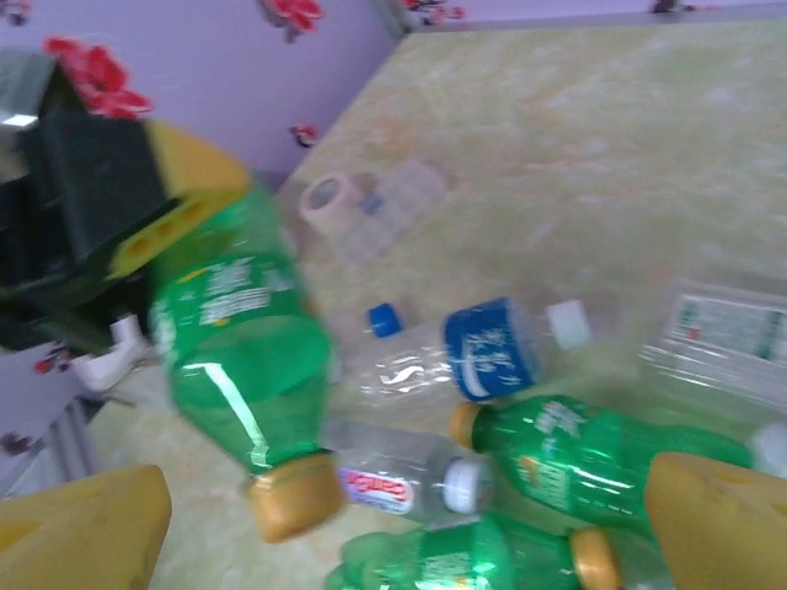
Going by the photo, to move the green bottle at (244, 347) to where the white-labelled bottle at (413, 476) is, would you go right or left?
right
Hey, can you tell whether the gripper is left or right of the green label at (230, 291) in this picture?
right
Is the white-labelled bottle at (413, 476) located up or down from the green label at (230, 291), as seen in the picture?
down
If a person carried the green label at (230, 291) to the white-labelled bottle at (413, 476), would they be moving it farther from the camera or closer to the camera?
farther
Depth from the camera, the green bottle at (244, 347) as reference: is the white-labelled bottle at (413, 476) farther or closer?
farther
